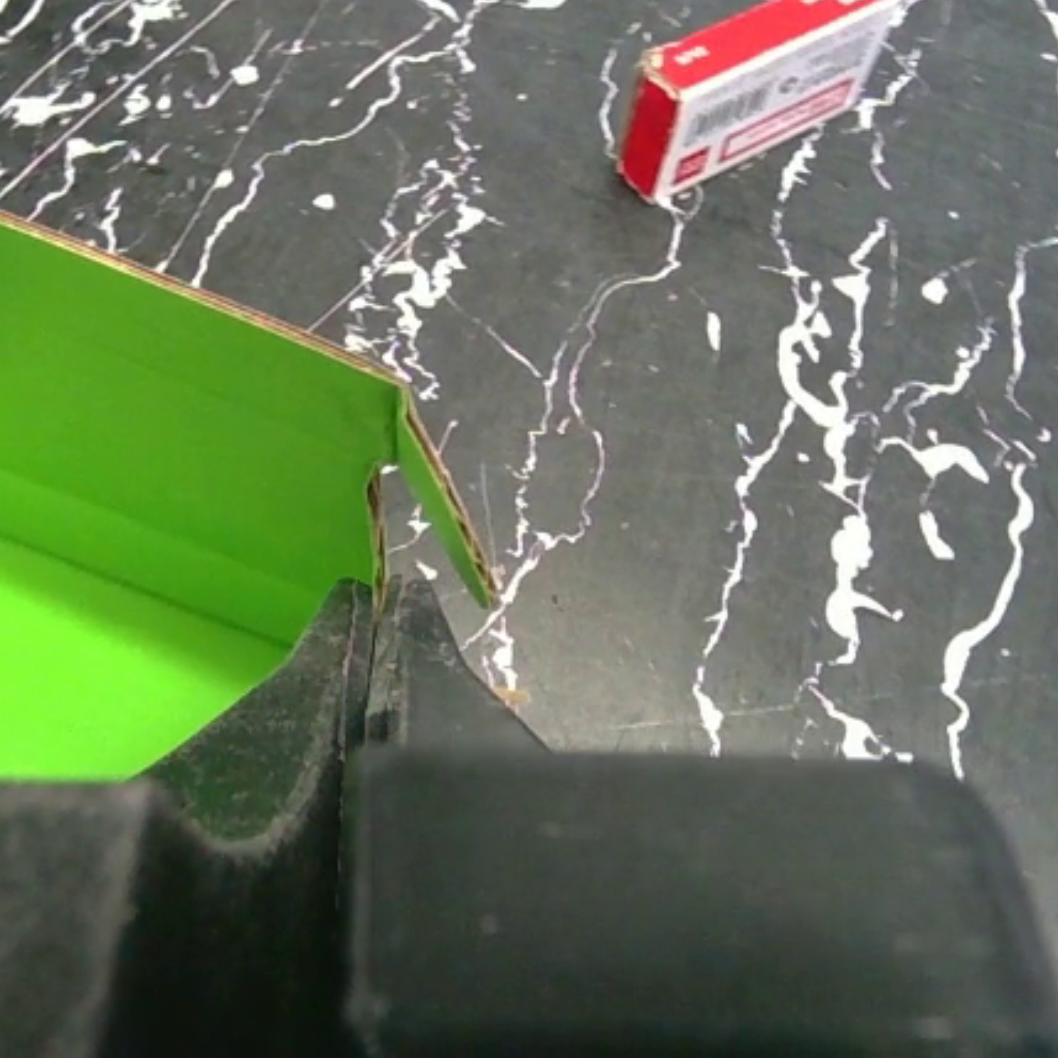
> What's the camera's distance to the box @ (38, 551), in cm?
Roughly 22.2 cm.
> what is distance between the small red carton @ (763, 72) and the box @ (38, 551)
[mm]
Roughly 197 mm.
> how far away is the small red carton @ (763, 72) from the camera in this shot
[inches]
Roughly 9.9 in.
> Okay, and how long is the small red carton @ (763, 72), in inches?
Roughly 3.0 in.
